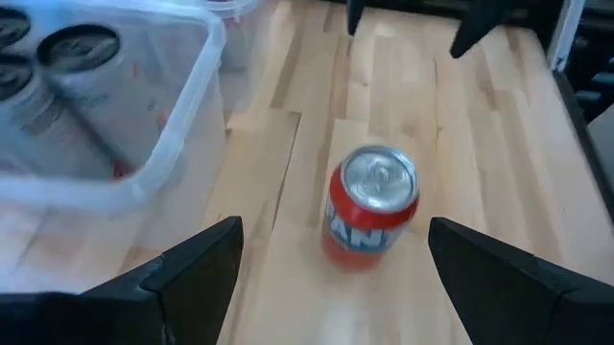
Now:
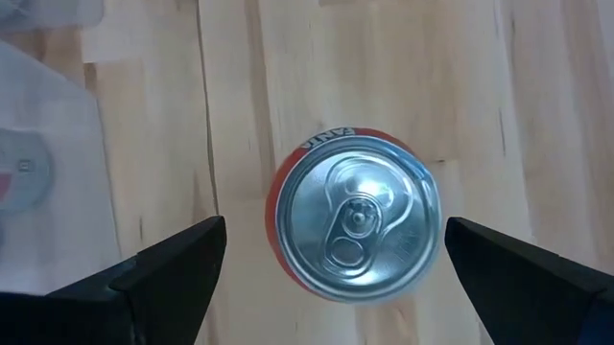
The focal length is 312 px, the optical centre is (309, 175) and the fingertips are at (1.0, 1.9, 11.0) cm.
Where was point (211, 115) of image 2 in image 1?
[289, 169]
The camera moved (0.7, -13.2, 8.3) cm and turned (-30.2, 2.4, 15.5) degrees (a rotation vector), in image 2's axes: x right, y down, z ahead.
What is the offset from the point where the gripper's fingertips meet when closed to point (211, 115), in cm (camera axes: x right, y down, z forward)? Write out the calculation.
Same point in image 1: (289, 169)
Lens distortion: small
Without the rotation = (289, 169) rotated by (30.2, -2.4, -15.5) degrees = (245, -4)
Shift in y = -4 - 115 = -119 px
Pixels from centre = -4 - 175 = -179 px
Depth = (focal length * move down - pixels from centre * move ahead) / shift = (312 * (-13.2) - (-179) * 8.3) / (-119) = (-4118.4 - (-1485.7)) / (-119) = -2632.7 / (-119) = 22.1 cm
Right of the camera = (x - centre x) * depth / focal length = (211 - 309) * 22.1 / 312 = -6.9 cm
Down from the camera = (y - centre y) * depth / focal length = (115 - 175) * 22.1 / 312 = -4.2 cm
From the fingertips = (right, down, depth) - fingertips = (-6.9, -4.2, 22.1) - (1.0, 1.9, 11.0) = (-7.9, -6.1, 11.1) cm
Would the fingertips close on that exact spot? no
